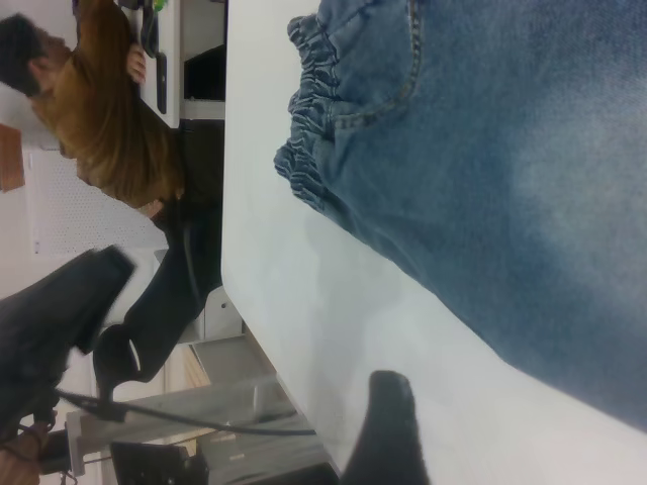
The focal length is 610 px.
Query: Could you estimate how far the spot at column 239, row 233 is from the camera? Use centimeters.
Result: 79.1 centimeters
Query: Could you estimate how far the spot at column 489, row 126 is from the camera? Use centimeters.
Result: 31.5 centimeters
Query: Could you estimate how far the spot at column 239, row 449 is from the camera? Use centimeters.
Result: 145.5 centimeters
